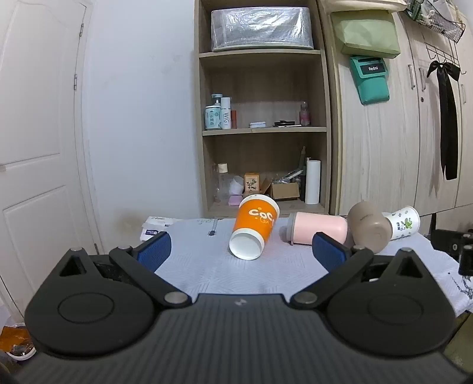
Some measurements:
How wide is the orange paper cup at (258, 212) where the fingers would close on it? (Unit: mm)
about 67 mm

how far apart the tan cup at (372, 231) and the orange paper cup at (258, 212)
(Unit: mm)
about 213 mm

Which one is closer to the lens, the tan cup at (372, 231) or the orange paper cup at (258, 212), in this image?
the tan cup

